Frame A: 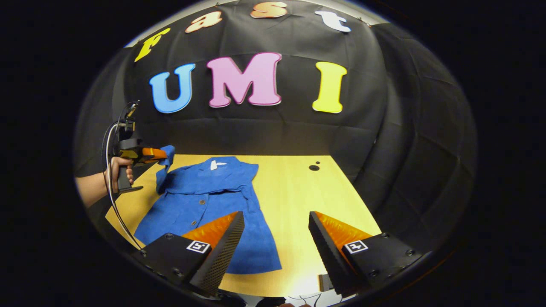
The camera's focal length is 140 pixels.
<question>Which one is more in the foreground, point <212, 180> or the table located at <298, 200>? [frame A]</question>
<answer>The table located at <298, 200></answer>
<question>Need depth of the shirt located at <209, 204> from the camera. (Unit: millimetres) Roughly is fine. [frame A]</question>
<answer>Approx. 433 millimeters</answer>
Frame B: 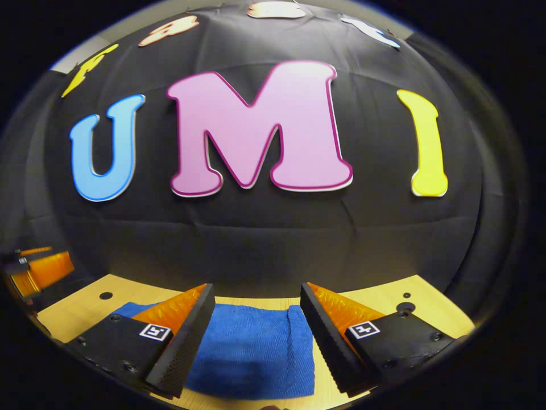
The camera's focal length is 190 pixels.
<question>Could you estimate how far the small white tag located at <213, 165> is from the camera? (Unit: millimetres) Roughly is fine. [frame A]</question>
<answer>Approx. 689 millimeters</answer>
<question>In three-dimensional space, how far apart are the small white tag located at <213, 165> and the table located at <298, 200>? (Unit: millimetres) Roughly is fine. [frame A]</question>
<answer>Approx. 480 millimeters</answer>
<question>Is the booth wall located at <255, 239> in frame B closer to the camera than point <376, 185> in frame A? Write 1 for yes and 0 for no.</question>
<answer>1</answer>
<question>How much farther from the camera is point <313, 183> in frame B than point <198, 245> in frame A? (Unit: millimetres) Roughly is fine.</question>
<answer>298 millimeters</answer>
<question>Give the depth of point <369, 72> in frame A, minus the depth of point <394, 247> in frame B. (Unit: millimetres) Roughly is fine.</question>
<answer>106 millimeters</answer>
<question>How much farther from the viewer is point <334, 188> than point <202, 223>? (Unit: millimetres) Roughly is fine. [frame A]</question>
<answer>Approx. 194 millimeters</answer>
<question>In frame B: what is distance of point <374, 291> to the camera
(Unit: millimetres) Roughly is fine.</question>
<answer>Approx. 429 millimeters</answer>
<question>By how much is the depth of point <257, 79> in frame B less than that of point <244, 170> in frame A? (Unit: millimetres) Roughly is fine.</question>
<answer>334 millimeters</answer>
